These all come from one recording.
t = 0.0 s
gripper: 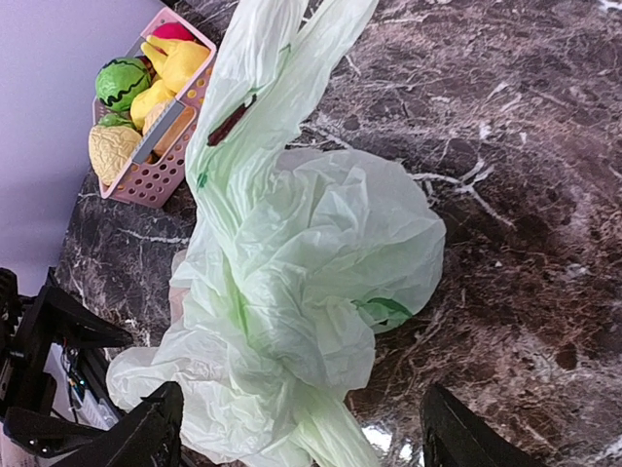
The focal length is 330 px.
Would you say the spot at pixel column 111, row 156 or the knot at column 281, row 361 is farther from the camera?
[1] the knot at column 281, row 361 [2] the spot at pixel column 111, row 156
2
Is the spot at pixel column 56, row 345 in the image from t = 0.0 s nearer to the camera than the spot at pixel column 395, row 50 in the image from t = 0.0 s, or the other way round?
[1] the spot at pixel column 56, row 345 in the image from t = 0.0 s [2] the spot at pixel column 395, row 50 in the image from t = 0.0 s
2
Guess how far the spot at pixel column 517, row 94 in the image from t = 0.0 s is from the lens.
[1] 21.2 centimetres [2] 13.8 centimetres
1
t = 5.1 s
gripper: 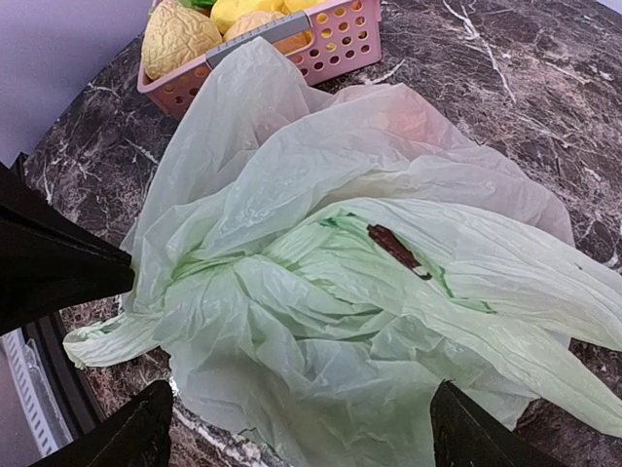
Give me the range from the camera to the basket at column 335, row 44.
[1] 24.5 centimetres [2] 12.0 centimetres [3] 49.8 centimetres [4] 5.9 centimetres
1
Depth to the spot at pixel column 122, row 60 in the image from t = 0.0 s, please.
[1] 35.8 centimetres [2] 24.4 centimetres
1
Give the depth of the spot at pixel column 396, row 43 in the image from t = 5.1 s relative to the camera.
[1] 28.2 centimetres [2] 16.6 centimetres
1
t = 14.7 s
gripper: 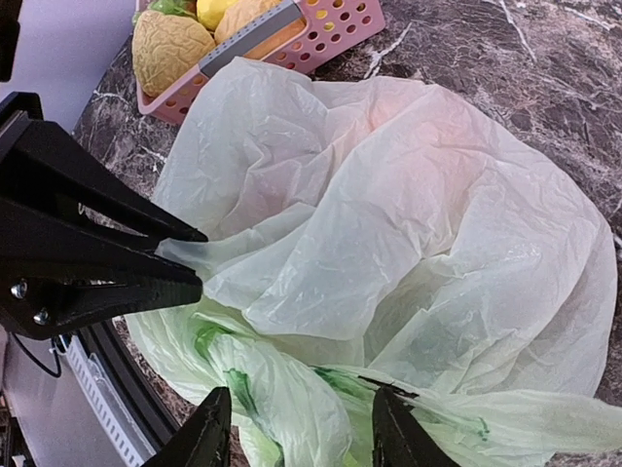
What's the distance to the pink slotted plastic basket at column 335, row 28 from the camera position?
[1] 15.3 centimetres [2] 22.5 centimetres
2
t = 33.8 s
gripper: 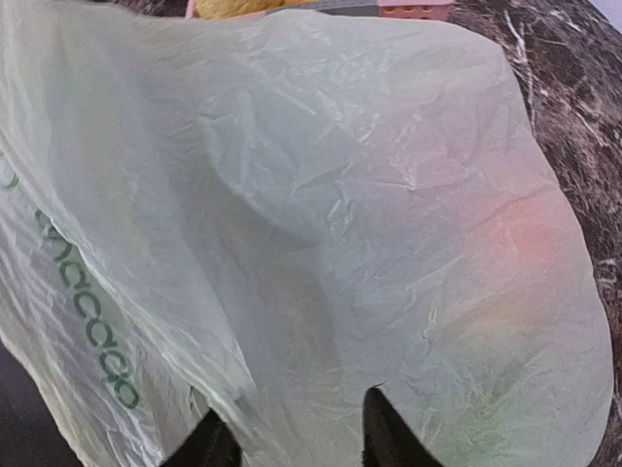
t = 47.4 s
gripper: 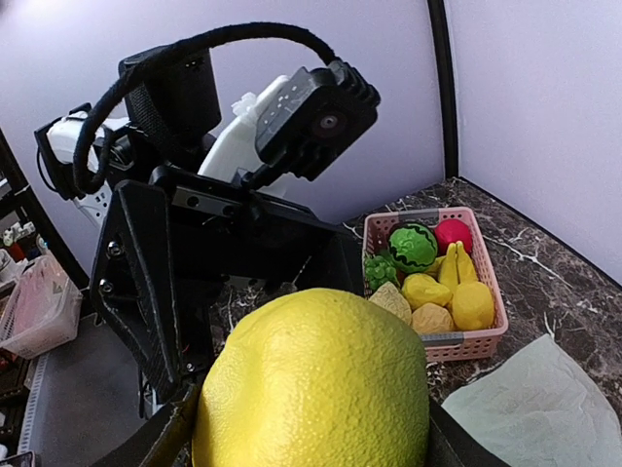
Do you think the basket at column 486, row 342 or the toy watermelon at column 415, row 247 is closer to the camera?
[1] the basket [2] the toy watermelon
1
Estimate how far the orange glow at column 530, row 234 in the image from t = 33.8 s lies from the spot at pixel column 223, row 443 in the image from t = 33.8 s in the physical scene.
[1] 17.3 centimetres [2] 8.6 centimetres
1
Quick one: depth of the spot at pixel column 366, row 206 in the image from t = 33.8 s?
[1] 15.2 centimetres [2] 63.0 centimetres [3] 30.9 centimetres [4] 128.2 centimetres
1
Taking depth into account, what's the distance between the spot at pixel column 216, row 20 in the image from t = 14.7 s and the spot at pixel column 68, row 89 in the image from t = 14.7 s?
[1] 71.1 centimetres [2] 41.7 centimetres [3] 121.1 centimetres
2
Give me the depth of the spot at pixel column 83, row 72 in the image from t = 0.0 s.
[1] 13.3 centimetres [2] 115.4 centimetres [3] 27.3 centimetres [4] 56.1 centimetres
4
